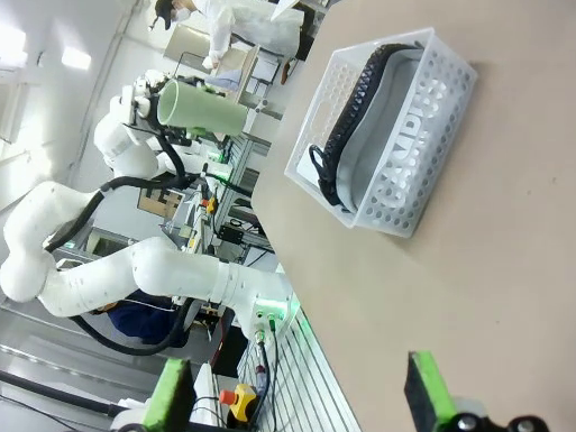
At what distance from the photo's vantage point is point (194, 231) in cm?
254.8

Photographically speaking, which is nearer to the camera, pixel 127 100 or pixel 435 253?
pixel 435 253

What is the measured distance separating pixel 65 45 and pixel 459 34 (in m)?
3.561

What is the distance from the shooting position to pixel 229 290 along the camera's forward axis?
935 millimetres

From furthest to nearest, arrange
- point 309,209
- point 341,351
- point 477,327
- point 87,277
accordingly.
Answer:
point 87,277 → point 309,209 → point 341,351 → point 477,327

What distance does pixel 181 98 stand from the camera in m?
0.704

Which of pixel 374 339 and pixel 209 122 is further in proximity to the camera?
pixel 209 122

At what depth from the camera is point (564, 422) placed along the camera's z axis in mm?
185

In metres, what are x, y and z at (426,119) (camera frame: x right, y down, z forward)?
(0.137, -0.097, 0.379)

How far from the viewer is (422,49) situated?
38.2cm

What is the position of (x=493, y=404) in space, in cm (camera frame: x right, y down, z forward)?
(14.9, 13.3, 24.2)

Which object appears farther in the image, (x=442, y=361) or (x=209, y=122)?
(x=209, y=122)

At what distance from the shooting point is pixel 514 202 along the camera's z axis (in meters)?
0.291

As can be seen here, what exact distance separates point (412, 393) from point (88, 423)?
339.1cm

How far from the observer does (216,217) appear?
226.7 cm

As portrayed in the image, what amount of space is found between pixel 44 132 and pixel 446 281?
3.760 meters

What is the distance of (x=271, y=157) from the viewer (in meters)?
1.071

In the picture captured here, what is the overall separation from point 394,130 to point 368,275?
0.177 metres

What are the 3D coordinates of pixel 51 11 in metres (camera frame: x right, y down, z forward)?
(-1.781, -1.590, 2.438)

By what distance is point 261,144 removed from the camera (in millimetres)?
2154

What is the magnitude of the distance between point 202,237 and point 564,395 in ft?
7.560

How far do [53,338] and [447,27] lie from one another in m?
3.845

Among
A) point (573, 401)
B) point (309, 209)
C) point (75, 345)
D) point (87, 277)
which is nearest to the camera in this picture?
point (573, 401)
